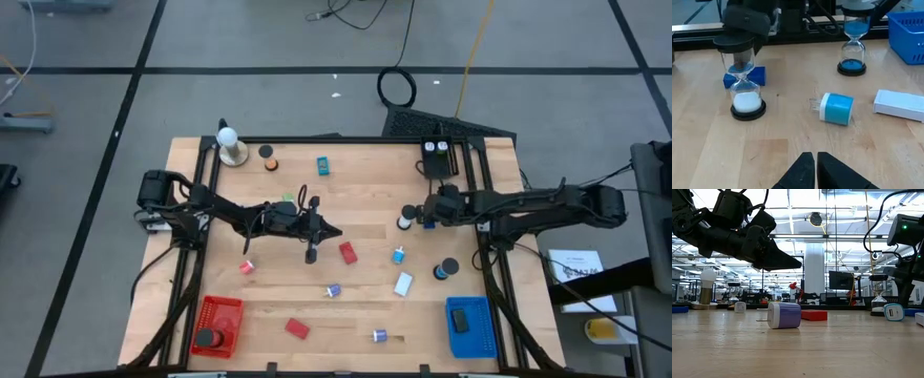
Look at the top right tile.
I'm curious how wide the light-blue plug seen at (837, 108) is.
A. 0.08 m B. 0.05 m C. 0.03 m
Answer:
C.
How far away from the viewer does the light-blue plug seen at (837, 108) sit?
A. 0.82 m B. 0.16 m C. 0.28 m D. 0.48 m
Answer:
C.
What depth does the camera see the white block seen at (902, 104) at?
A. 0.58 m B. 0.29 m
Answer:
B.
